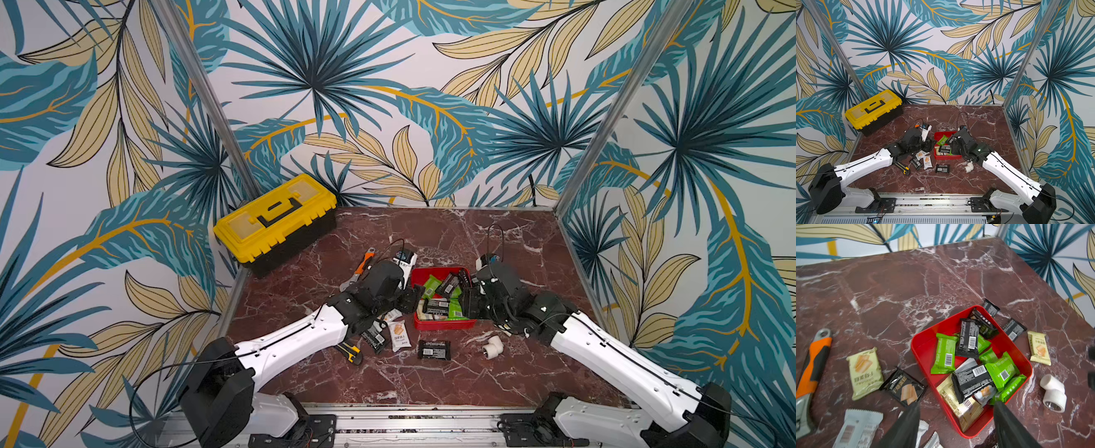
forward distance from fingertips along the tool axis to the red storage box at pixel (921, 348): 7.1 inches
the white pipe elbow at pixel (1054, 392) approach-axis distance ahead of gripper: 5.0 inches
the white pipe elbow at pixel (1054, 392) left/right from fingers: 8.3 inches to the right
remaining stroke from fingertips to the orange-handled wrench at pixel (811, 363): 4.4 inches
